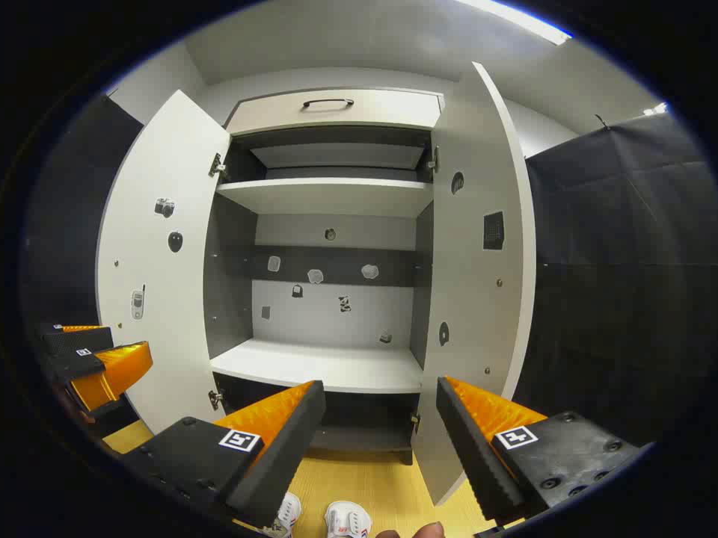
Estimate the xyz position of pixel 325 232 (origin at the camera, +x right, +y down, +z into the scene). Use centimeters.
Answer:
(-10.3, -12.6, 72.2)

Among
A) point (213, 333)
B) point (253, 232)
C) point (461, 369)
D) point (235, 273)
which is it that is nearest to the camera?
point (461, 369)

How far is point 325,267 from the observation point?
716 millimetres

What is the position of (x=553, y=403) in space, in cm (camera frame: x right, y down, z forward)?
(78.2, 62.9, 58.1)

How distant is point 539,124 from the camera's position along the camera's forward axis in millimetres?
975

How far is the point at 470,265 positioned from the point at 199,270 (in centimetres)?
49.4

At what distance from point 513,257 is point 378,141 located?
1.563ft

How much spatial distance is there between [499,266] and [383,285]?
1.690 feet

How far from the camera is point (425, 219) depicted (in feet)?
1.871

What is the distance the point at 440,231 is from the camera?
38.4 centimetres

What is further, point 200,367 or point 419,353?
point 419,353

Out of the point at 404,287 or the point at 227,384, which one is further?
the point at 404,287

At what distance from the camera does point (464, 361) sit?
0.245 m

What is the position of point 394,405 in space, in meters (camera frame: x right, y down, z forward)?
(0.097, 0.457, 0.597)

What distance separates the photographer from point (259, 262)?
721 mm

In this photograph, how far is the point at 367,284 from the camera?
708 millimetres

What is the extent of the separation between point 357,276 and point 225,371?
47.1 centimetres

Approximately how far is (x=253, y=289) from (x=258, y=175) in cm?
40.4

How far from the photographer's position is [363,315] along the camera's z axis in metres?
0.703

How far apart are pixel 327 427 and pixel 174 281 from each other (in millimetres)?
518

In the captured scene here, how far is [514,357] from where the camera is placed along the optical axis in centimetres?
15.5

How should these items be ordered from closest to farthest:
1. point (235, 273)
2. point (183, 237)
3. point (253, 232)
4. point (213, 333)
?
point (183, 237) < point (213, 333) < point (235, 273) < point (253, 232)

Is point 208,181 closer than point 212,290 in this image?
Yes
